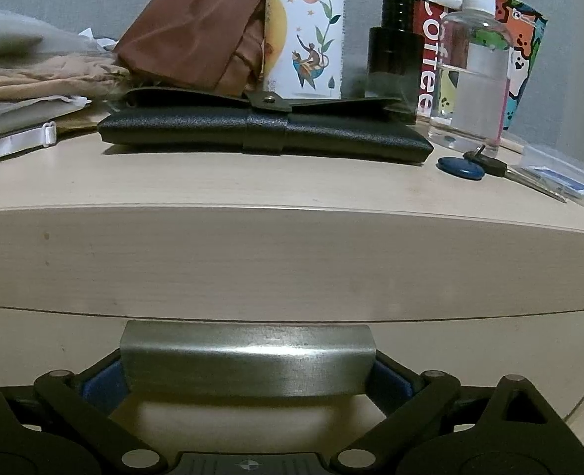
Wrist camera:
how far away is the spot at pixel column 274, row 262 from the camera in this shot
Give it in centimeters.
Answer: 12.5
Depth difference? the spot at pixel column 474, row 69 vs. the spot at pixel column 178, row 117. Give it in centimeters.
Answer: 4.9
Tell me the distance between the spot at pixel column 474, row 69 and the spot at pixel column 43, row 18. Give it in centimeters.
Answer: 54.2
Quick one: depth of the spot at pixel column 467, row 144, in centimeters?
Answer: 23.3
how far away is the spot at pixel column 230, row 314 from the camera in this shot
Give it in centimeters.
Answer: 13.1
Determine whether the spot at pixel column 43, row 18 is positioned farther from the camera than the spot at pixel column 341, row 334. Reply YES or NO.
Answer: YES.
